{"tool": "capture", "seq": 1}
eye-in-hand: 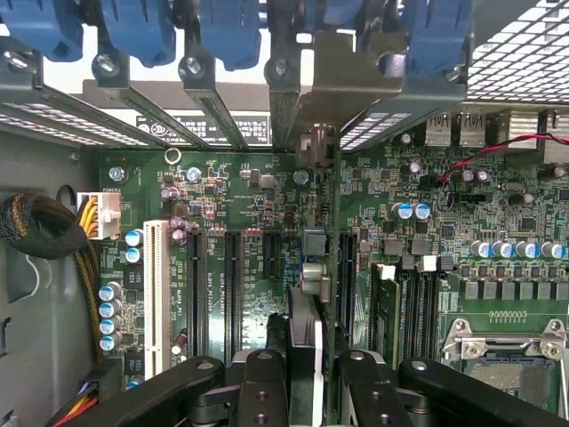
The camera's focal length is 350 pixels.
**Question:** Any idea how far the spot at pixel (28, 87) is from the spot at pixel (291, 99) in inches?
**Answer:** about 2.5 inches

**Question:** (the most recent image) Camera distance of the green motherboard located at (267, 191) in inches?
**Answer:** about 7.6 inches

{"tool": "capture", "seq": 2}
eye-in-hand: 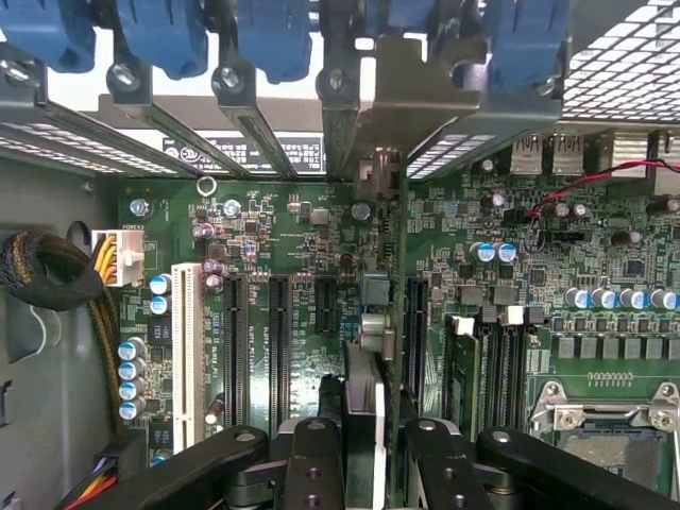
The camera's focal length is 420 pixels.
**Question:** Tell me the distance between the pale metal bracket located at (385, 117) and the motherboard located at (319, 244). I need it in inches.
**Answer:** about 4.3 inches

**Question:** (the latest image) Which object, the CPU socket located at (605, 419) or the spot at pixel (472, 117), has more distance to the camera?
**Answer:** the CPU socket located at (605, 419)

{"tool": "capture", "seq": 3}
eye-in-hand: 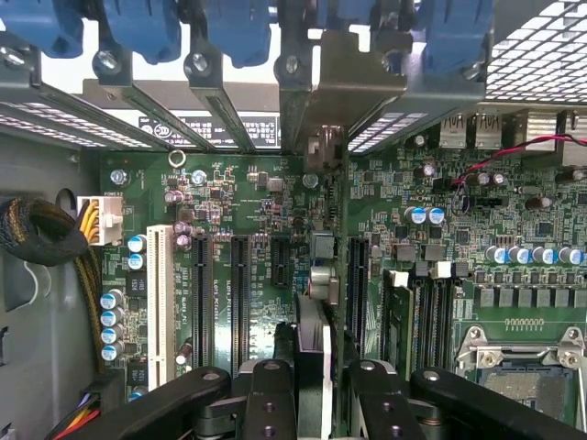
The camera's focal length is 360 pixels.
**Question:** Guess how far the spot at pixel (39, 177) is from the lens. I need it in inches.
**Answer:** about 6.0 inches

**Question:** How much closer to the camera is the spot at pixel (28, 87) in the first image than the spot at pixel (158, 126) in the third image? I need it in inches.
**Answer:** 2.1 inches

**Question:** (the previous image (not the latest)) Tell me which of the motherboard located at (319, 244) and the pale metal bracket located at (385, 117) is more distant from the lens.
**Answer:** the motherboard

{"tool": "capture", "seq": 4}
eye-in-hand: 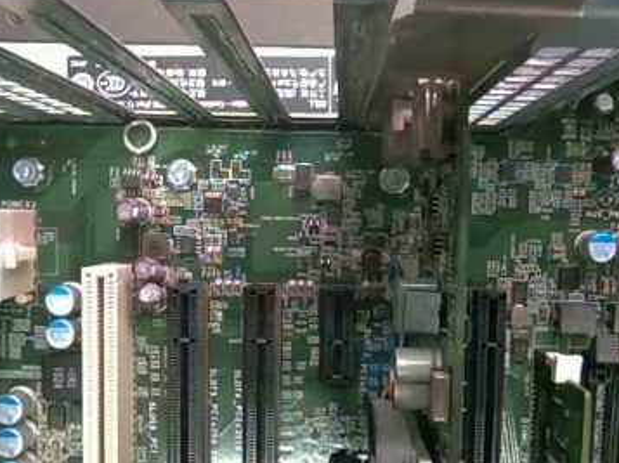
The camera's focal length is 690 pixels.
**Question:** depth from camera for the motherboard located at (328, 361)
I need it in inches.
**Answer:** about 7.3 inches

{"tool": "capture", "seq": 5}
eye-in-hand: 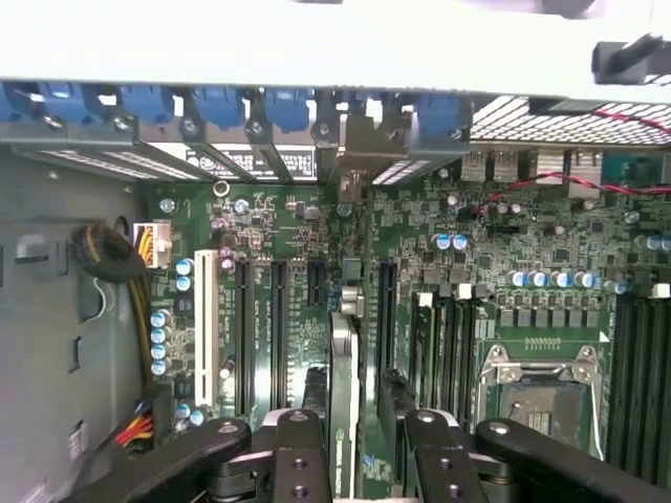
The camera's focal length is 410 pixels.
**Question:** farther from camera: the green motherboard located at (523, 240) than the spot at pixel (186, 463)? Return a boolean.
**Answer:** true

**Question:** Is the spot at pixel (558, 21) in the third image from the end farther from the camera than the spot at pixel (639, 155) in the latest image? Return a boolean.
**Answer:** false

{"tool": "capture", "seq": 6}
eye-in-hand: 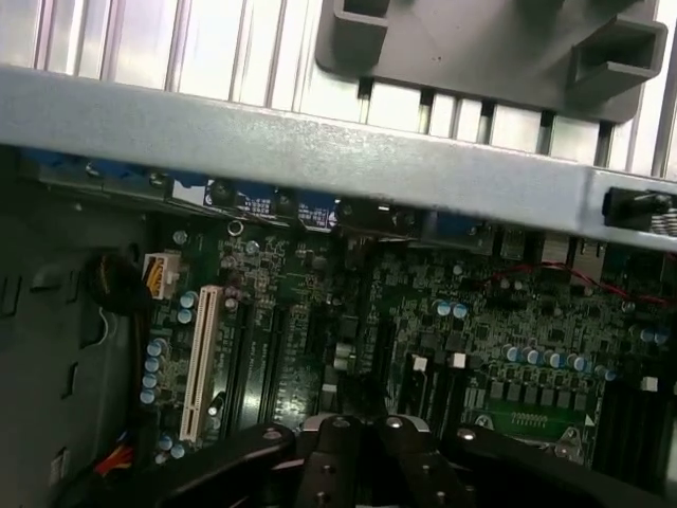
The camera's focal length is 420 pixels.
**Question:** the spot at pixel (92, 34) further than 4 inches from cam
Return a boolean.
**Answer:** true

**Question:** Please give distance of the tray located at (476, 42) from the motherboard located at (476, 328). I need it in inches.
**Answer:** about 7.0 inches

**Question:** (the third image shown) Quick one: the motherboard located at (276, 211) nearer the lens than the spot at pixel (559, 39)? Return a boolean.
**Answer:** false

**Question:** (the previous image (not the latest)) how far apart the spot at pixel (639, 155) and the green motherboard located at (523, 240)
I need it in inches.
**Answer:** about 2.9 inches

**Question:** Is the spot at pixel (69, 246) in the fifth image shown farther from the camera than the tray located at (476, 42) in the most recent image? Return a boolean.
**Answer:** false

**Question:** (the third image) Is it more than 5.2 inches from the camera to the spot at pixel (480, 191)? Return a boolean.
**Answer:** true

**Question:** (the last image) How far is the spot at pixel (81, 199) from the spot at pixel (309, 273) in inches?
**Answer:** about 4.7 inches

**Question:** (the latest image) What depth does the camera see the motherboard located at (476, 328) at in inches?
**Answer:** about 9.7 inches

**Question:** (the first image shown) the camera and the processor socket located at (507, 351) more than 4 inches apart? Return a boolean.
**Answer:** true

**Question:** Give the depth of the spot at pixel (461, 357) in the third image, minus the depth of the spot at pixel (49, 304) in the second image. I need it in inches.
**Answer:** 2.5 inches

